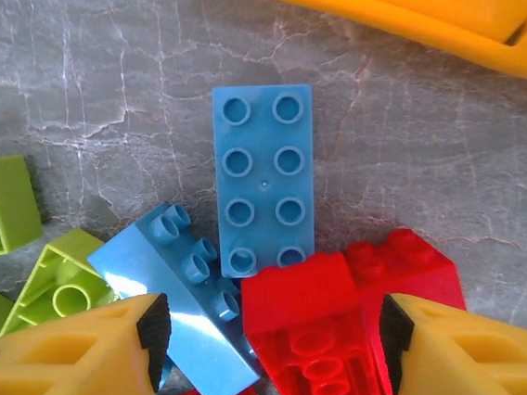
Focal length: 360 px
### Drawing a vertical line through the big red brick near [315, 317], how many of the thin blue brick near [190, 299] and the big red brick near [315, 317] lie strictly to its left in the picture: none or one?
one

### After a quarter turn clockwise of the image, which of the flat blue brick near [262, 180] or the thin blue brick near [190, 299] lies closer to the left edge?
the thin blue brick

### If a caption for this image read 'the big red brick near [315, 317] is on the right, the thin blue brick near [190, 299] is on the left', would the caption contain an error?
no

